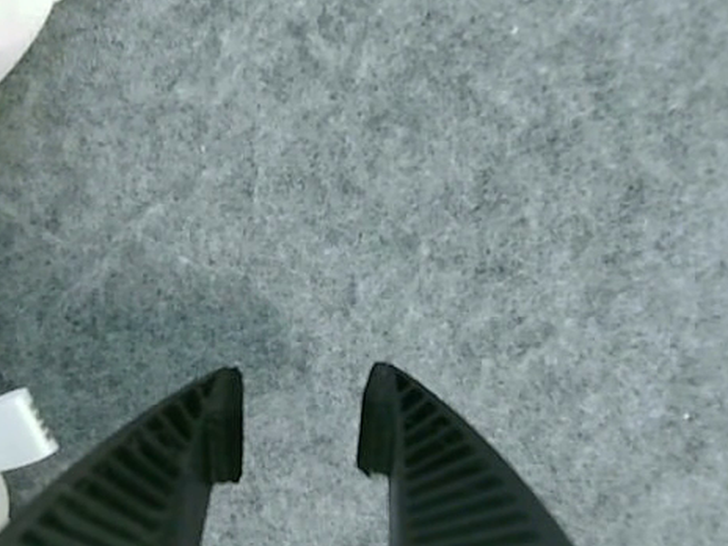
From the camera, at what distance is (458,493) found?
9.7cm

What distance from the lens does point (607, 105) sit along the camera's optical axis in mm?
147

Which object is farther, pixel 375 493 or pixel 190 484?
pixel 375 493

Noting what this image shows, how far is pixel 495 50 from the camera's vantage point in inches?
5.84

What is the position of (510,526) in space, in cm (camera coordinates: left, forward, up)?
(-1.8, 9.1, -3.2)

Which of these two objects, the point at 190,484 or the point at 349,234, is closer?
the point at 190,484

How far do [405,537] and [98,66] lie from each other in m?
0.124

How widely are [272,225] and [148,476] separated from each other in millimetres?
72

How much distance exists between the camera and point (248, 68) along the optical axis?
0.507ft

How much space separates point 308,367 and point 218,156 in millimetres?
52

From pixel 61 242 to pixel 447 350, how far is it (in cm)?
9.3

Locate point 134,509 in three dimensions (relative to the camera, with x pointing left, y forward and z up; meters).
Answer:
(0.030, 0.091, -0.031)

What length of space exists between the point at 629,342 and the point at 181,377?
0.328ft

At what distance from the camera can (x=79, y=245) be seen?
16.3 centimetres

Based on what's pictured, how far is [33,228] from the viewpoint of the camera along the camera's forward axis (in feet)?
0.540

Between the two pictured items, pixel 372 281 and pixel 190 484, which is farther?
pixel 372 281

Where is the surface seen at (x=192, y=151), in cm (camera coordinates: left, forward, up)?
(3.9, 15.8, 2.7)

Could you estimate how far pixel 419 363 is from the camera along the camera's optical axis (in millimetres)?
158

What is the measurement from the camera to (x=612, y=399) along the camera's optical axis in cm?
15.5

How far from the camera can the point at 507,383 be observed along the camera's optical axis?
0.513ft

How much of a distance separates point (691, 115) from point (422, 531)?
0.103 meters
